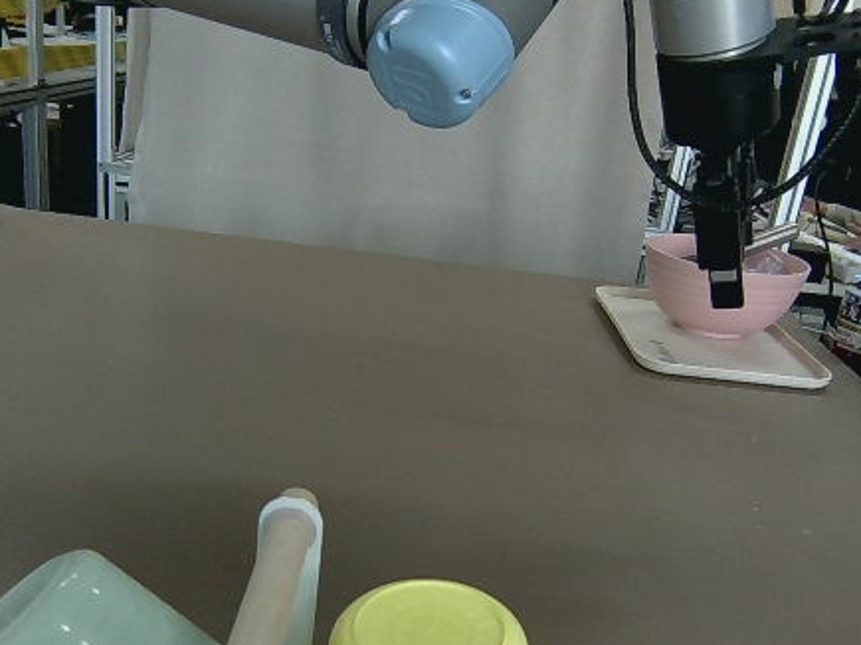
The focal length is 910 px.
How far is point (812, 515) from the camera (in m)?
0.712
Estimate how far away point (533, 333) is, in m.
1.056
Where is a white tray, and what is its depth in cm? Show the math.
Pixel: (768, 357)
Endpoints: (612, 320), (830, 379)
Size in the image = √((830 - 612)² + (379 - 320)²) = 226 px
Real size ≈ 25.7 cm
Distance from the camera = focal length × real size / size in the image = 910 × 25.7 / 226 = 103.5 cm
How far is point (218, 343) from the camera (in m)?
0.909
